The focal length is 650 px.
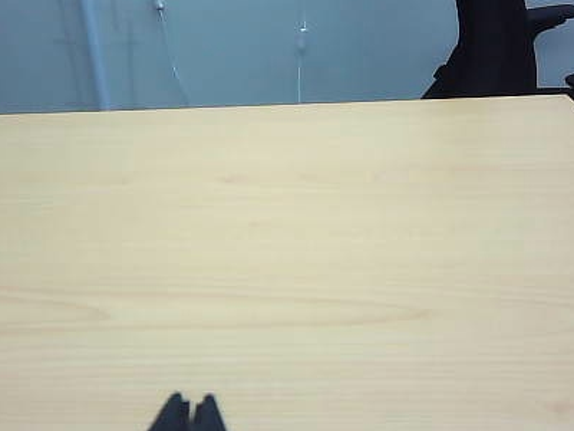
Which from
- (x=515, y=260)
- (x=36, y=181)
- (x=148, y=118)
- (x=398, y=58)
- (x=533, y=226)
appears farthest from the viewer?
(x=398, y=58)

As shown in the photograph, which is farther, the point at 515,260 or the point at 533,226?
the point at 533,226

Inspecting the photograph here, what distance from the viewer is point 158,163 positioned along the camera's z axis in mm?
614

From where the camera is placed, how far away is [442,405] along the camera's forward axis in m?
0.34

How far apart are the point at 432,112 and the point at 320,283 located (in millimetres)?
342

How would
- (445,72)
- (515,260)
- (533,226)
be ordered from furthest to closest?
(445,72), (533,226), (515,260)

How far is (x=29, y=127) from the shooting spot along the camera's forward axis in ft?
2.34

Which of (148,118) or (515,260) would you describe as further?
(148,118)

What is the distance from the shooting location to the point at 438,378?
358 mm

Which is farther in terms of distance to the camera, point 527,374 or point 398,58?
point 398,58

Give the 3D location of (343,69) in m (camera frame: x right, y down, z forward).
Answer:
(0.178, -0.457, 2.031)

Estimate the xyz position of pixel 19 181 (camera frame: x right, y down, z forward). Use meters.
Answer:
(-0.245, -0.031, 0.588)

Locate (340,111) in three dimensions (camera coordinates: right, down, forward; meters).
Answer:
(0.060, -0.116, 0.722)

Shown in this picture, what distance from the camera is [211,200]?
1.786ft

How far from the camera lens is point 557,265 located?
1.475 feet

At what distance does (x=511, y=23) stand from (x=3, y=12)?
151.3cm

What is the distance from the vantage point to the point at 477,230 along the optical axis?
0.49m

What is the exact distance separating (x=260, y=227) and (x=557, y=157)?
0.29 metres

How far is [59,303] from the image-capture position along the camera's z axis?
424mm

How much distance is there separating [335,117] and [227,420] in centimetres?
43.6

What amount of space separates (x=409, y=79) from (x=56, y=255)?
1.72 metres

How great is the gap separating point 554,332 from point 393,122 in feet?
1.12

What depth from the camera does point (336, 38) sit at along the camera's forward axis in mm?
1981
